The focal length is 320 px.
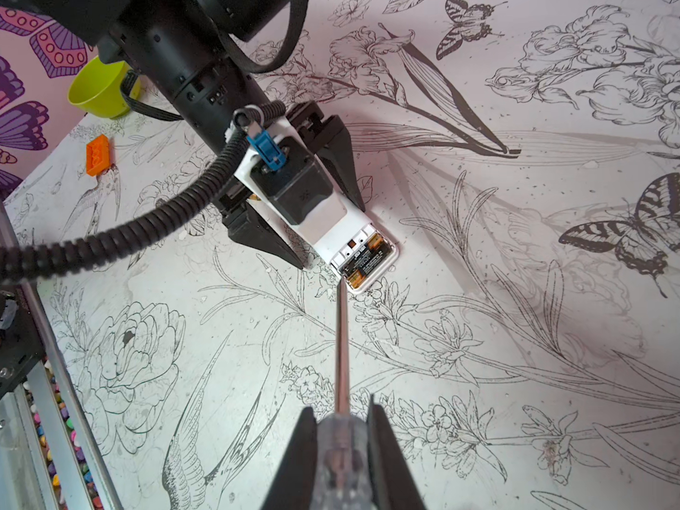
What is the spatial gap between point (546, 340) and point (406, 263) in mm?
109

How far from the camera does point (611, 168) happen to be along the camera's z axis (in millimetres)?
244

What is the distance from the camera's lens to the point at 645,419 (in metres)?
0.19

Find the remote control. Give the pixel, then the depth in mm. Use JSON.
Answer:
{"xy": [350, 247], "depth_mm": 272}

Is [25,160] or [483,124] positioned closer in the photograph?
[483,124]

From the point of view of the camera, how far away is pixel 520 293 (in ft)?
0.77

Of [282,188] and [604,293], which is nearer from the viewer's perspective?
[282,188]

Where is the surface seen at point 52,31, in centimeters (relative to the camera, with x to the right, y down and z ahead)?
(-48.5, -35.4, 52.4)

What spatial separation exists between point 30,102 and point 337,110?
22.86 inches

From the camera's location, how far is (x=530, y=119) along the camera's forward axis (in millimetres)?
280

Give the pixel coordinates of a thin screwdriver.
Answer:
[341, 341]

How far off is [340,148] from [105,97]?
1.435ft

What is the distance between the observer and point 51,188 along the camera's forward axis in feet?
1.65

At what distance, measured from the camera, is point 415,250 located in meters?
0.27

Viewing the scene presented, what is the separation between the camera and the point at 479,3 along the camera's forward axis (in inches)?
13.82

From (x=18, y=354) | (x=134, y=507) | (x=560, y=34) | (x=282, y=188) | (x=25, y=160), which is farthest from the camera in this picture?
(x=25, y=160)

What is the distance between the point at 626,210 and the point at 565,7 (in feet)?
0.72

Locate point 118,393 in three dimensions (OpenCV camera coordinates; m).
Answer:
(-0.218, 0.127, 0.317)

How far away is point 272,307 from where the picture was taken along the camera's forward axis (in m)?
0.30
